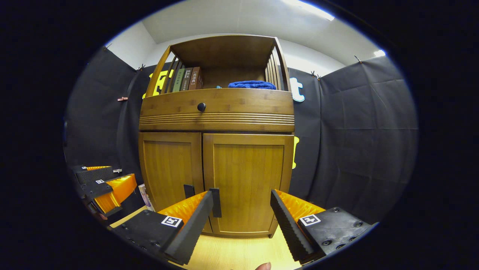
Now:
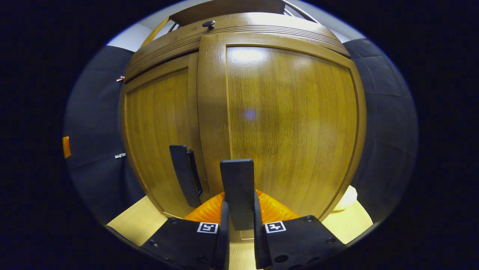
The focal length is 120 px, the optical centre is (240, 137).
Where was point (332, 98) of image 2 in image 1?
[258, 167]
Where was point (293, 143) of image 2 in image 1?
[238, 185]
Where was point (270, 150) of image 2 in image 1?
[228, 187]
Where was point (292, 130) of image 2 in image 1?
[237, 180]
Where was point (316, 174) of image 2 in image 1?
[251, 198]
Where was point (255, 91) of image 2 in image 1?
[223, 166]
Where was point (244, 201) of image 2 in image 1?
[217, 204]
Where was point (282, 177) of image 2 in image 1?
[234, 198]
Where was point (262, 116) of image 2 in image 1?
[225, 175]
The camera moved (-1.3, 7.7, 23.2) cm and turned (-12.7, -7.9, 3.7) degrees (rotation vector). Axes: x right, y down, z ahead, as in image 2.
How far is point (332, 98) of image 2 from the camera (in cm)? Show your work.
Same point in image 1: (258, 167)
Lens distortion: too large to triangulate
Depth ≈ 11.5 cm
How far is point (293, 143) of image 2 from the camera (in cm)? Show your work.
Same point in image 1: (238, 185)
Lens distortion: too large to triangulate
Depth ≈ 13.5 cm
